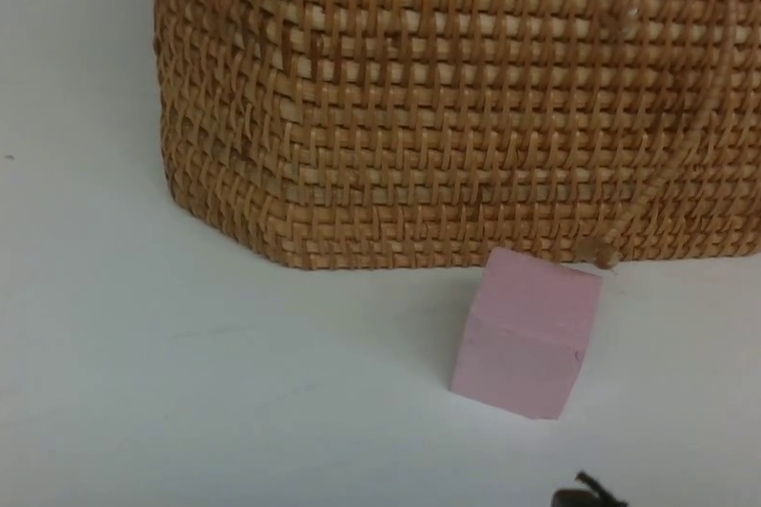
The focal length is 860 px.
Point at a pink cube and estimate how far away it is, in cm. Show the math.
Location: (538, 297)
Edges: (504, 409), (548, 262)
Span in pixels = √((548 - 504)² + (409 - 262)²) = 153 px
Real span ≈ 4.7 cm
Distance = focal length · real span / span in pixels = 860 · 4.7 / 153 = 26.4 cm
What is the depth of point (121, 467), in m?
0.239
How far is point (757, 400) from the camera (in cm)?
28.1
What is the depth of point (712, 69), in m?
0.263
